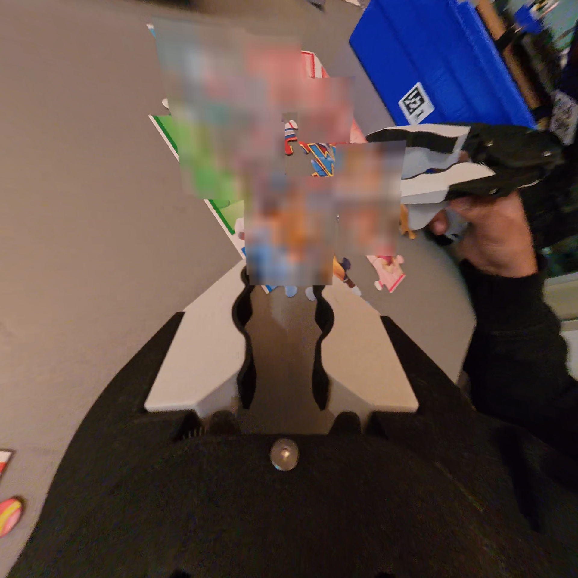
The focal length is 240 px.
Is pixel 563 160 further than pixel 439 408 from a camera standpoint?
Yes

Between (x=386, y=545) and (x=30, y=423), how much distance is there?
120 millimetres

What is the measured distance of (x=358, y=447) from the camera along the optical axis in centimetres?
5.1

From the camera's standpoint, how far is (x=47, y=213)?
108mm

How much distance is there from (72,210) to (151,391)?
0.337 ft

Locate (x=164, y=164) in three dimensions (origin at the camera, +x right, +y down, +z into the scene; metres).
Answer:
(-0.074, -0.074, 0.145)

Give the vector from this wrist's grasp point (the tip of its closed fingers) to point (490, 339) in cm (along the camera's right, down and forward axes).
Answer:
(25.7, 7.9, 15.8)

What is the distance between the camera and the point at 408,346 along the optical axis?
0.263 ft

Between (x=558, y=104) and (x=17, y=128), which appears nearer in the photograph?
(x=17, y=128)

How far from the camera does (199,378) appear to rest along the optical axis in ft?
0.229

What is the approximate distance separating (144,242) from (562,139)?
1.074ft

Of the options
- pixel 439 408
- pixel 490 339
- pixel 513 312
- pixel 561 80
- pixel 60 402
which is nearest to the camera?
pixel 439 408

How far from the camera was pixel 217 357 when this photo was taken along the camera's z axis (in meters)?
0.076

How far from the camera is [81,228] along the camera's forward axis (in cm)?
11.3

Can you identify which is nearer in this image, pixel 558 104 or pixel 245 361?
pixel 245 361

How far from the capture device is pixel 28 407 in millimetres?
89

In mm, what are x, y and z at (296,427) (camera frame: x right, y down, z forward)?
(5, 82, 144)

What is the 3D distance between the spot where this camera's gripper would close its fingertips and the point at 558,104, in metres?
0.264

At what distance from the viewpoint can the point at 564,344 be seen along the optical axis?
11.52 inches

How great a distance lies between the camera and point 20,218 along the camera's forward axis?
10.3cm

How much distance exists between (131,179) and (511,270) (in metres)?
0.360

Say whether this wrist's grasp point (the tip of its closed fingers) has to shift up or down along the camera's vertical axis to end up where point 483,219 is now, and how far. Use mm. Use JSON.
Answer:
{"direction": "up", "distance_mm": 54}

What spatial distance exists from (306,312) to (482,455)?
12.3 cm

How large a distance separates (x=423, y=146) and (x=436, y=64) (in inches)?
4.64

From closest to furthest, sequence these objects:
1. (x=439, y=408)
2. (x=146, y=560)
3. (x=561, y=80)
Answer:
1. (x=146, y=560)
2. (x=439, y=408)
3. (x=561, y=80)

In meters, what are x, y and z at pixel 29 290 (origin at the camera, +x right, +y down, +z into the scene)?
(-0.105, 0.001, 0.098)

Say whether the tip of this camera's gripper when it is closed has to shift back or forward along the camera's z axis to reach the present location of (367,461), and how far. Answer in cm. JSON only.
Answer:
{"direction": "back", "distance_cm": 10.3}
